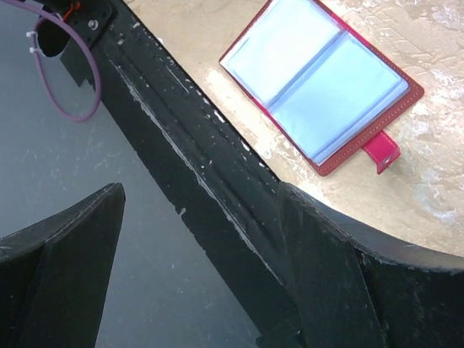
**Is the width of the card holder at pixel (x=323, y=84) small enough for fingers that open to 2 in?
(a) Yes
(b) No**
(b) No

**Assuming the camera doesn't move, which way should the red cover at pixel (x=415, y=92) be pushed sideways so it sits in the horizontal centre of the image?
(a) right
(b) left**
(b) left

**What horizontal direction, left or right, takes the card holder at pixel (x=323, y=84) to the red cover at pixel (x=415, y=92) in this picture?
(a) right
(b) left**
(a) right

